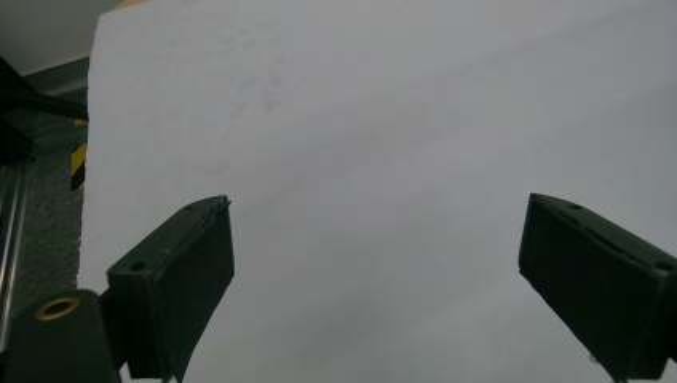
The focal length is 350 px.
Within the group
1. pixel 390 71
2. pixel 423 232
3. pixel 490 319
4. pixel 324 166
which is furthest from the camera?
pixel 390 71

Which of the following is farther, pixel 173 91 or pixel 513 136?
pixel 173 91

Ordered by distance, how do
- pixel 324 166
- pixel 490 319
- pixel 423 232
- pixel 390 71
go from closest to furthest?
pixel 490 319 < pixel 423 232 < pixel 324 166 < pixel 390 71

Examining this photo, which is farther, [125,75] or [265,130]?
[125,75]

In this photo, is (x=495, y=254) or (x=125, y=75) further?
(x=125, y=75)

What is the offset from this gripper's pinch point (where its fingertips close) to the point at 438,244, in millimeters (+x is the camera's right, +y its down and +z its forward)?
(37, 17, 49)

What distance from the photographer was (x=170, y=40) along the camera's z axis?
278 mm

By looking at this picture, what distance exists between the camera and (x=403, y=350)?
0.460 ft

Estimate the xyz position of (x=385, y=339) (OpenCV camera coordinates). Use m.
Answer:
(0.019, 0.061, 0.143)

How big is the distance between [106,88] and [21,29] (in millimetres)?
1099

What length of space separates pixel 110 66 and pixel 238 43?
0.10 meters

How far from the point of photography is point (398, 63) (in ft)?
0.76

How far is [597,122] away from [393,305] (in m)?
0.15

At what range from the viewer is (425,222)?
169mm

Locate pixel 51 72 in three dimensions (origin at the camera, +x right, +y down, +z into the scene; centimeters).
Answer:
(-84.6, -35.2, 101.3)

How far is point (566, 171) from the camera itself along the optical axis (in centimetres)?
17.5

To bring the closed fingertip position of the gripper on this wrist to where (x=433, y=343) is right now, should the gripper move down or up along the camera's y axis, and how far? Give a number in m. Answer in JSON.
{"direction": "down", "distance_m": 0.054}

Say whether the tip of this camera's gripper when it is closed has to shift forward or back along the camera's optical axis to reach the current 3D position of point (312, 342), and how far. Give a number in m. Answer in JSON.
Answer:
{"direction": "forward", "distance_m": 0.032}

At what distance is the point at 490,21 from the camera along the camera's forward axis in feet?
0.80

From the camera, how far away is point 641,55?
21.2 cm

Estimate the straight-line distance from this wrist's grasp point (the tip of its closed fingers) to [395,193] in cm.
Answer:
6.9

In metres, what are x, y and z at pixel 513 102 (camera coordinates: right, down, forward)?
(0.103, -0.052, 0.203)

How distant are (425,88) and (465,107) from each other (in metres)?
0.03

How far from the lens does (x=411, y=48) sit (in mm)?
239

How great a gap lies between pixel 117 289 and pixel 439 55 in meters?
0.23

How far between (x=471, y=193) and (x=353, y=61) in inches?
4.91

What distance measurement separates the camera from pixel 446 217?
169 mm
